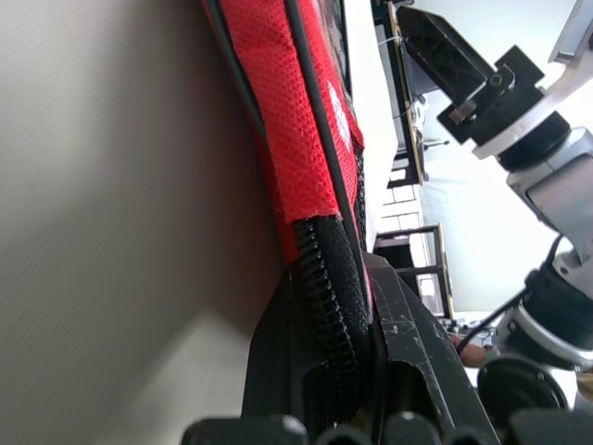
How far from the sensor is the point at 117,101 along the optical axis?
3.52 inches

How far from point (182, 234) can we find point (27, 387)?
4.8 cm

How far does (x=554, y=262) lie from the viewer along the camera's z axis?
0.26m

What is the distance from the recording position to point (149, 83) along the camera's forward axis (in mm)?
99

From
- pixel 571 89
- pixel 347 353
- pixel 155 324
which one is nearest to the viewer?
pixel 347 353

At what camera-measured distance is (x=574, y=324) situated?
246 mm

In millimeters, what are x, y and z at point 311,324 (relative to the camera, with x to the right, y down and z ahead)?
(2, 18, 64)

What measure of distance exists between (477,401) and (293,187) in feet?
0.15

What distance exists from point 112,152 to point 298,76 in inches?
2.01

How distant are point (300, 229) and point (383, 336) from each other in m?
0.02

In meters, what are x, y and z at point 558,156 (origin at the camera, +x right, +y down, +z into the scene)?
(0.156, -0.041, 0.216)

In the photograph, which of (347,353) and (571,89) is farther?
(571,89)

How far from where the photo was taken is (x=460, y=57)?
0.675 feet

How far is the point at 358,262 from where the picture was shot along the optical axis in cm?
6.3

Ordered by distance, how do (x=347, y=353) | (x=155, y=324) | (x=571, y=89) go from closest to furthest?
(x=347, y=353), (x=155, y=324), (x=571, y=89)

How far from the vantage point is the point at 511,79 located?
8.18 inches

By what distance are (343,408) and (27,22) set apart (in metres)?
0.10

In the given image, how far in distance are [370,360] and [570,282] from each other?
0.25m

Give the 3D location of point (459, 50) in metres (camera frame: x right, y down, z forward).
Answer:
(0.091, -0.100, 0.205)

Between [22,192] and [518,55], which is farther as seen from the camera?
[518,55]

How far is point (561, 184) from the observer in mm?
224

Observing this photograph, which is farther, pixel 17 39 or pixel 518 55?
pixel 518 55

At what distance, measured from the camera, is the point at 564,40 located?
204mm
